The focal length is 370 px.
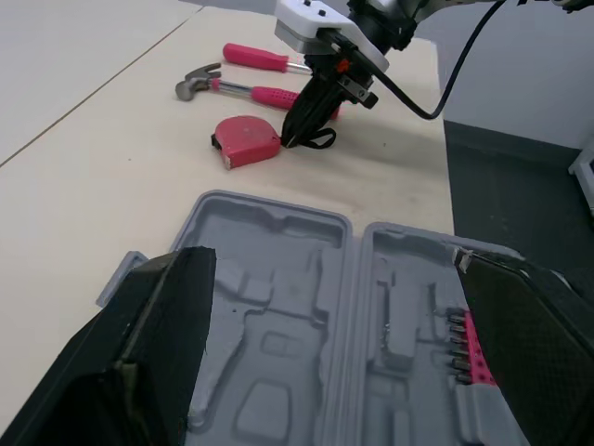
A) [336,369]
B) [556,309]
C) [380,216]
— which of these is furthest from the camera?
[380,216]

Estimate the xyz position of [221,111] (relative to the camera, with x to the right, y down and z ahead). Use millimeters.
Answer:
(-84, -123, 397)

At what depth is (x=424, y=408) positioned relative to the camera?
0.202 meters

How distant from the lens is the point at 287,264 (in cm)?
26.1

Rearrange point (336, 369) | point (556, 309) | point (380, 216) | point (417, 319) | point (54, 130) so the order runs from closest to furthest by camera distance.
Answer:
point (556, 309)
point (336, 369)
point (417, 319)
point (380, 216)
point (54, 130)

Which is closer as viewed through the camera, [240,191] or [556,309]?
[556,309]

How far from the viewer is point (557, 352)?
63 millimetres

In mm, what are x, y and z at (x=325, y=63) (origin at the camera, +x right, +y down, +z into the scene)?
(22, -135, 303)

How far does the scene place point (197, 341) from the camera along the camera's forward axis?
0.083 metres

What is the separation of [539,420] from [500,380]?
1.2 centimetres

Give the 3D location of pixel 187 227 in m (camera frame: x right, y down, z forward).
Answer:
(-0.078, 0.001, 0.257)

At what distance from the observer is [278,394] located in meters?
0.200

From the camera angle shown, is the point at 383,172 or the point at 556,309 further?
the point at 383,172

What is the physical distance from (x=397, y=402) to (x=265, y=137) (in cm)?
24.1

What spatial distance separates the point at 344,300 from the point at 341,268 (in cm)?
2.6

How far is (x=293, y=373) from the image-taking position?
0.210m

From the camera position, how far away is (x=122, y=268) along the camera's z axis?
0.213 meters

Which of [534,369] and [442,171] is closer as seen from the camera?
[534,369]

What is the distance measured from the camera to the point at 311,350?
0.724ft

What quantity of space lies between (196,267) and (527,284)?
0.070 meters

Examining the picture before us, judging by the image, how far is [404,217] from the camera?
0.310 metres

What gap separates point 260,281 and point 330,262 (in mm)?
49

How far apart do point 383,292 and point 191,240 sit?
138 millimetres
